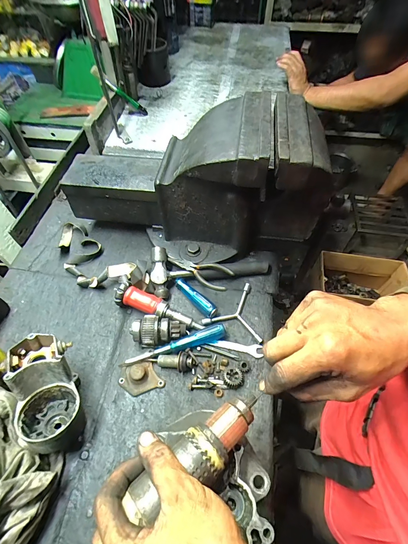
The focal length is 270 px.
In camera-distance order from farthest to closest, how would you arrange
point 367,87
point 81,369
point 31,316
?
point 367,87 > point 31,316 > point 81,369

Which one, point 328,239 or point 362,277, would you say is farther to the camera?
point 328,239

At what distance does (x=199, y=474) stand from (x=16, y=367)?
0.300m

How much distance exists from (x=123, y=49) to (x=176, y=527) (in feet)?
3.451

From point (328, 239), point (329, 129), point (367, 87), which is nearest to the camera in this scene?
point (367, 87)

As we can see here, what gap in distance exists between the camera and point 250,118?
1.436 ft

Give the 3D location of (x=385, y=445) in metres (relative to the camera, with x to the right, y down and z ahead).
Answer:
(0.200, 0.191, 0.299)

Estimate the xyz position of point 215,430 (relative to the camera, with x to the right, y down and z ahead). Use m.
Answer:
(0.011, 0.154, 0.264)

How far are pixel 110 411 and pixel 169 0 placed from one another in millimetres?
1392

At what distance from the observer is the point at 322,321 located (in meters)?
0.220

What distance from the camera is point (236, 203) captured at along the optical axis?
1.583 feet

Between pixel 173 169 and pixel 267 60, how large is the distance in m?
1.069

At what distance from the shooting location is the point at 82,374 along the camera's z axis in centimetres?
47.7

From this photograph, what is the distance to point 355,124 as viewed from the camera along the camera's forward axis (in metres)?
2.256

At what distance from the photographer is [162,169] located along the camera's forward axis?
0.492 metres

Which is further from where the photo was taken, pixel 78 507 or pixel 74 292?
pixel 74 292

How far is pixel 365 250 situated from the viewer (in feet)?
5.863

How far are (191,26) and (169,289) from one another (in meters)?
1.516

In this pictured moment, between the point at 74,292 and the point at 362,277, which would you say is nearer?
the point at 74,292

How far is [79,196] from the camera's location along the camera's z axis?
566 mm

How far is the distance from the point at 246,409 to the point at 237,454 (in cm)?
5.0

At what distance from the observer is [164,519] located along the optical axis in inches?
7.77

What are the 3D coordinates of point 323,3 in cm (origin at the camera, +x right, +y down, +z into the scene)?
(75.0, -168.7, 170.5)
